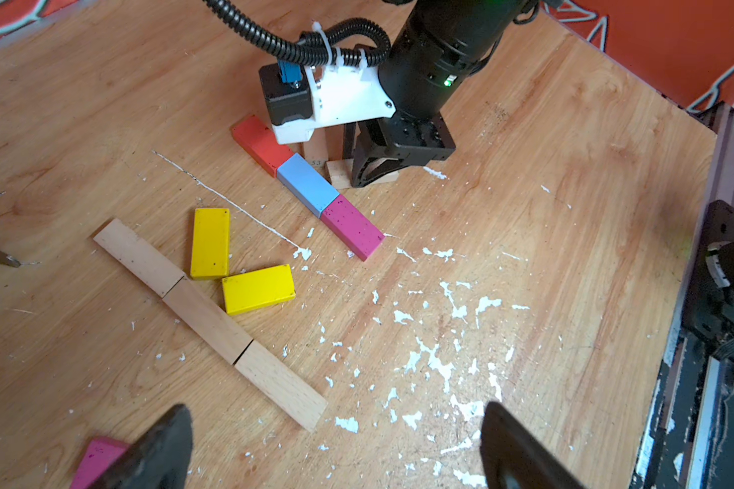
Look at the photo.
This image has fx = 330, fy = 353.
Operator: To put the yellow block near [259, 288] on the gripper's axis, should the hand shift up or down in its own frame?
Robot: In the gripper's own frame, the vertical direction toward the yellow block near [259, 288] is down.
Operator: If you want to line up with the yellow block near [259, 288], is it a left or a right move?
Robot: Left, I think.
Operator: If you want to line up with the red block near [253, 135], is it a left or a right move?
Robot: Left, I think.
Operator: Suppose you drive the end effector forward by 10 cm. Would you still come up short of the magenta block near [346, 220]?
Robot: yes
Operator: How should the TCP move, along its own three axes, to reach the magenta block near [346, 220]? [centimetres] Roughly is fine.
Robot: Shift 1 cm right, 5 cm down and 23 cm forward.
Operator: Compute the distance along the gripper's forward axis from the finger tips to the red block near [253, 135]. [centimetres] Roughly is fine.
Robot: It's 28 cm.
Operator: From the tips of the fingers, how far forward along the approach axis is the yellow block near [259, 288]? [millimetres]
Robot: Close to 170 mm.
